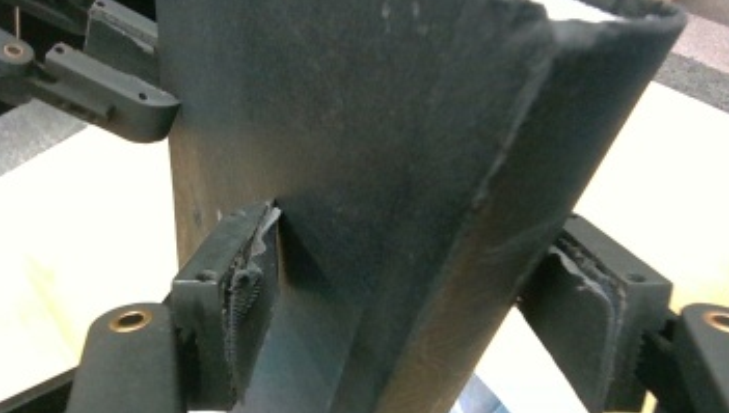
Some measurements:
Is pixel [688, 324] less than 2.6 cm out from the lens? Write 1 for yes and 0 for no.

0

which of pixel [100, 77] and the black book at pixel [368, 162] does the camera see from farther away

pixel [100, 77]

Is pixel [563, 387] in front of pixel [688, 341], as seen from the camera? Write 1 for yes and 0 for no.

0

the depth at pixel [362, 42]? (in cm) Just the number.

6.2

